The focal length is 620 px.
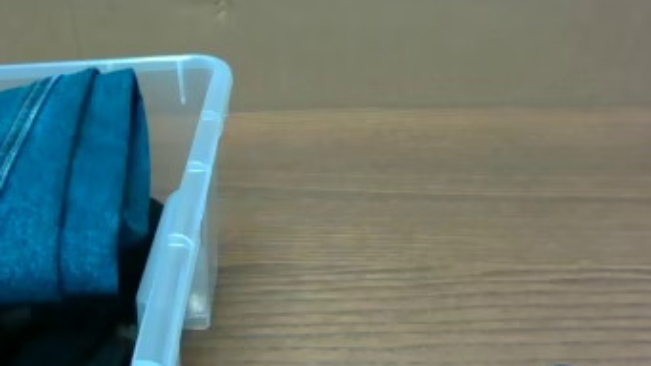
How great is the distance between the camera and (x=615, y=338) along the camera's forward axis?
0.365 meters

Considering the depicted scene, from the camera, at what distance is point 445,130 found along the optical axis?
59.6 cm

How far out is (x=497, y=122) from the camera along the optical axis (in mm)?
608

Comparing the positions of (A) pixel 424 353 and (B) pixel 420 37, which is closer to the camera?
(A) pixel 424 353

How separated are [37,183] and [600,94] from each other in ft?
1.889

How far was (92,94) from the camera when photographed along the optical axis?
324 millimetres

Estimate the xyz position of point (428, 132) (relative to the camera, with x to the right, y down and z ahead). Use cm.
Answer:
(9.3, -4.7, 59.3)

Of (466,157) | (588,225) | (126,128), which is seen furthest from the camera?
(466,157)

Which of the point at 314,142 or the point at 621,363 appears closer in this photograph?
the point at 621,363

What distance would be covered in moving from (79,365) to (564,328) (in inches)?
10.47

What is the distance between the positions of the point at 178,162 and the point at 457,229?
20.3cm

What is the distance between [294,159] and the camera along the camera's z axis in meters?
0.548

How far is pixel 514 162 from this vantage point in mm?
540

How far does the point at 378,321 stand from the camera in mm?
373

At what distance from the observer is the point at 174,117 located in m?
0.365

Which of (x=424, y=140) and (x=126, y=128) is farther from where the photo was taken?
(x=424, y=140)

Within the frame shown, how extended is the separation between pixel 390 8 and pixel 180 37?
20.8 cm

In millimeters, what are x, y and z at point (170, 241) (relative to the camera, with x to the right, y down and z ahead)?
(-53, 20, 208)

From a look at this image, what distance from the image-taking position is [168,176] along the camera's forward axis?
1.261 feet

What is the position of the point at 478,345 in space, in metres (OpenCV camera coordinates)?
(0.082, 0.090, 0.357)

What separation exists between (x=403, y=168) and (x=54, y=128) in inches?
12.68

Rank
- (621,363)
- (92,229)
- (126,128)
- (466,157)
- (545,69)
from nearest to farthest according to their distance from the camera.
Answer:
(92,229) → (126,128) → (621,363) → (466,157) → (545,69)

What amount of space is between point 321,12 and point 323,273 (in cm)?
29.8
